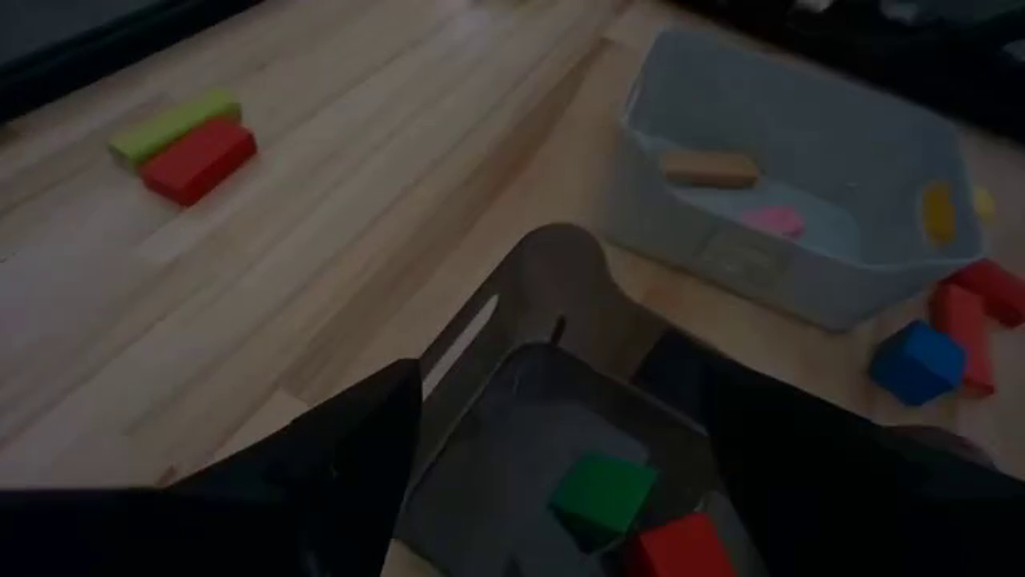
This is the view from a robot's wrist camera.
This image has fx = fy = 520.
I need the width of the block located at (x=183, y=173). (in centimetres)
3.3 cm
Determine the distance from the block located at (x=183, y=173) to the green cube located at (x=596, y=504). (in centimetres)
28.2 cm
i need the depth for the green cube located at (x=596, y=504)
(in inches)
8.4 in
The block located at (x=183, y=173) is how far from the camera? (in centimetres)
29.3 cm
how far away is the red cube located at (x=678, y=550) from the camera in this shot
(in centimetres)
19.4 cm
